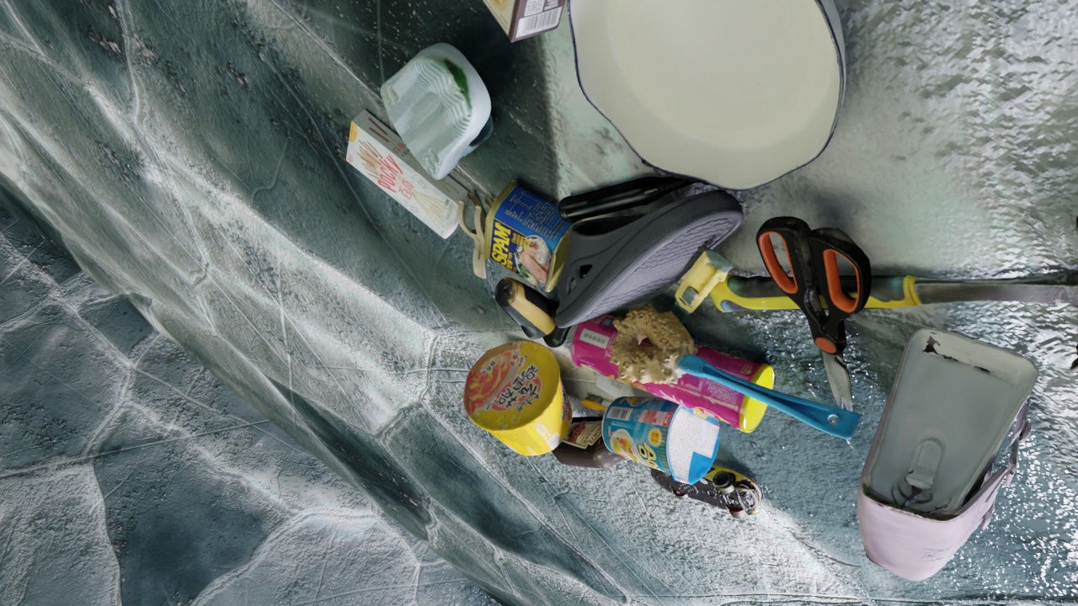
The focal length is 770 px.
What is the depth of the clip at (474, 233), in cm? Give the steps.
Opposite edges: (473, 194), (476, 276)
Actual size across the view ≈ 9.3 cm
Apparent size = √((476 − 473)² + (276 − 194)²) = 82 px
Depth = focal length × actual size / apparent size = 770 × 9.3 / 82 = 87.3 cm
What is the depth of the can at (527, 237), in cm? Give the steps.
Opposite edges: (486, 214), (565, 260)
Actual size across the view ≈ 9.6 cm
Apparent size = √((565 − 486)² + (260 − 214)²) = 91 px
Depth = focal length × actual size / apparent size = 770 × 9.6 / 91 = 81.2 cm
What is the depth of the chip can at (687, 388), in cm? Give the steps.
Opposite edges: (571, 345), (767, 406)
Actual size across the view ≈ 22.1 cm
Apparent size = √((767 − 571)² + (406 − 345)²) = 205 px
Depth = focal length × actual size / apparent size = 770 × 22.1 / 205 = 83.0 cm
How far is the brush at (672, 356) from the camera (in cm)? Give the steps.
Opposite edges: (610, 351), (859, 419)
Actual size across the view ≈ 24.9 cm
Apparent size = √((859 − 610)² + (419 − 351)²) = 258 px
Depth = focal length × actual size / apparent size = 770 × 24.9 / 258 = 74.3 cm
